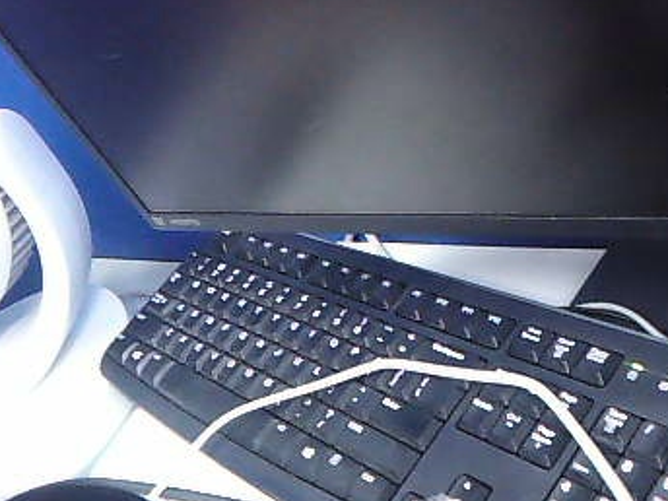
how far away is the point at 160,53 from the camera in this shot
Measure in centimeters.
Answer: roughly 36.0 cm
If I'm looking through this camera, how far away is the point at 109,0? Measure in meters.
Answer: roughly 0.350 m
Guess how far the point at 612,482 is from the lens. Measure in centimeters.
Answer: roughly 34.8 cm
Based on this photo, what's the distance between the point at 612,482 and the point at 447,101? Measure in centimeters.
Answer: roughly 16.9 cm
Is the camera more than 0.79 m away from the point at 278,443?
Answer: no
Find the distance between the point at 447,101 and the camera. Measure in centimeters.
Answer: roughly 30.8 cm
